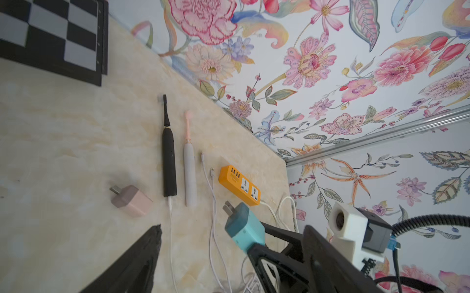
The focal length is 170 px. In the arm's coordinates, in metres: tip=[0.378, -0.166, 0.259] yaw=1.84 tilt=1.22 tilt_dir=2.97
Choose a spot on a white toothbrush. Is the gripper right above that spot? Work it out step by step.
White toothbrush: pixel (190, 175)
Where the gripper would land: (99, 243)
Error right in the picture ~ 0.120 m
Error up in the picture ~ 0.124 m
Picture right, in the arm's axes = (cos(yaw), sin(yaw)) = (cos(1.84), sin(1.84)) = (-0.266, 0.964)
Picture up, in the arm's axes = (-sin(yaw), cos(yaw)) = (-0.964, -0.266)
Move = error right * picture right + error up * picture up = 0.120 * (-0.266, 0.964) + 0.124 * (-0.964, -0.266) = (-0.151, 0.083) m
Goal = tip + move = (0.378, -0.166) + (-0.151, 0.083) = (0.227, -0.083) m
Distance to move = sqrt((-0.151)**2 + 0.083**2) = 0.172 m
Lined up (within 0.02 m)? 0.172 >= 0.02, so no
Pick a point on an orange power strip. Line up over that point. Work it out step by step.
Orange power strip: pixel (239, 184)
Where the gripper would land: (99, 243)
Error right in the picture ~ 0.275 m
Error up in the picture ~ 0.140 m
Picture right, in the arm's axes = (cos(yaw), sin(yaw)) = (cos(1.84), sin(1.84)) = (-0.266, 0.964)
Picture up, in the arm's axes = (-sin(yaw), cos(yaw)) = (-0.964, -0.266)
Move = error right * picture right + error up * picture up = 0.275 * (-0.266, 0.964) + 0.140 * (-0.964, -0.266) = (-0.208, 0.228) m
Goal = tip + move = (0.378, -0.166) + (-0.208, 0.228) = (0.170, 0.062) m
Distance to move = sqrt((-0.208)**2 + 0.228**2) = 0.309 m
Lined up before the move (within 0.02 m)? 0.309 >= 0.02, so no
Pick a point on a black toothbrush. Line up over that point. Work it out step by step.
Black toothbrush: pixel (169, 157)
Where the gripper would land: (99, 243)
Error right in the picture ~ 0.065 m
Error up in the picture ~ 0.144 m
Picture right, in the arm's axes = (cos(yaw), sin(yaw)) = (cos(1.84), sin(1.84)) = (-0.266, 0.964)
Picture up, in the arm's axes = (-sin(yaw), cos(yaw)) = (-0.964, -0.266)
Move = error right * picture right + error up * picture up = 0.065 * (-0.266, 0.964) + 0.144 * (-0.964, -0.266) = (-0.156, 0.024) m
Goal = tip + move = (0.378, -0.166) + (-0.156, 0.024) = (0.222, -0.142) m
Distance to move = sqrt((-0.156)**2 + 0.024**2) = 0.158 m
Lined up before the move (within 0.02 m)? 0.158 >= 0.02, so no
